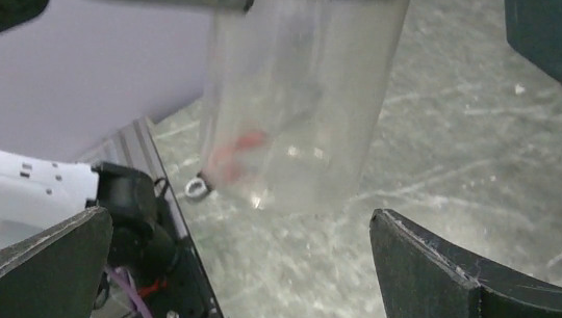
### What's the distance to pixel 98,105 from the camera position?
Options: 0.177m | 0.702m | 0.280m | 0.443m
0.702m

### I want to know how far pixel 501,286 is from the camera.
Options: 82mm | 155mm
82mm

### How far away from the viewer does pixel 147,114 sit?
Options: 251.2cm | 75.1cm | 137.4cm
75.1cm

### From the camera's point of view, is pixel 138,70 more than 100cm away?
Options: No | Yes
No

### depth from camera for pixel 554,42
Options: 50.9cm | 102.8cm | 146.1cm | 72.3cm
50.9cm

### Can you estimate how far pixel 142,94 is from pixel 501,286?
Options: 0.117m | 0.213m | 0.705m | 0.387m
0.705m

